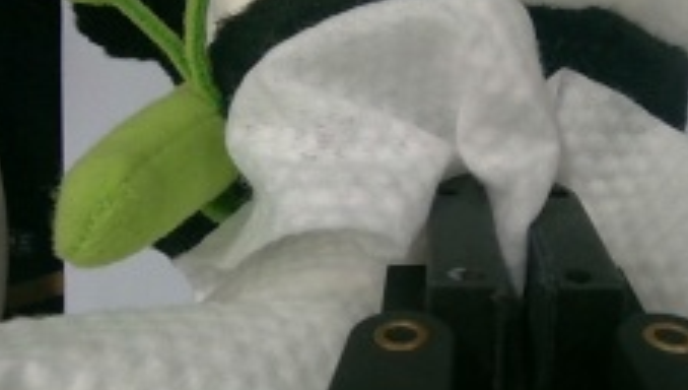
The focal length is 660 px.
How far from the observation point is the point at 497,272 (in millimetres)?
79

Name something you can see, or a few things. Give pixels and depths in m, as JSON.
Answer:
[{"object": "white tissue", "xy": [394, 135], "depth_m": 0.111}]

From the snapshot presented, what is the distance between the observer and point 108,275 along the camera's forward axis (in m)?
0.236

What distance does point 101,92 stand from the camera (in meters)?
0.266

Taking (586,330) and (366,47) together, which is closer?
(586,330)

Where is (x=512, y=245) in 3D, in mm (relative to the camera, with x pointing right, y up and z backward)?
(24, -7, -93)

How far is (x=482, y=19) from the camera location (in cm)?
10.0

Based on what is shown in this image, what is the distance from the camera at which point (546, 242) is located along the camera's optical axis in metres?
0.083

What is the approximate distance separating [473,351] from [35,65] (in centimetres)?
35.9

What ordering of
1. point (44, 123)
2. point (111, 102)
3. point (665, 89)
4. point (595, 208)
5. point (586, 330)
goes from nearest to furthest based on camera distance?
point (586, 330) < point (595, 208) < point (665, 89) < point (111, 102) < point (44, 123)

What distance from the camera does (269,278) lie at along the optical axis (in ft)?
0.344

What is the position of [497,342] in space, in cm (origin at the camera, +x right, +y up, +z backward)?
(1.8, -1.7, -7.7)

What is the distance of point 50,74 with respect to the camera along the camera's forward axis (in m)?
0.375

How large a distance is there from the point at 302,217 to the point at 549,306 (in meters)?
0.048

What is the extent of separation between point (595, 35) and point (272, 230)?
0.217ft

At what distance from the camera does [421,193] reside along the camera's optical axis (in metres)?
0.107

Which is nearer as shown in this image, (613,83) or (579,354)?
(579,354)

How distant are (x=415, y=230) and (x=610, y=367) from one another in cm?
4.4
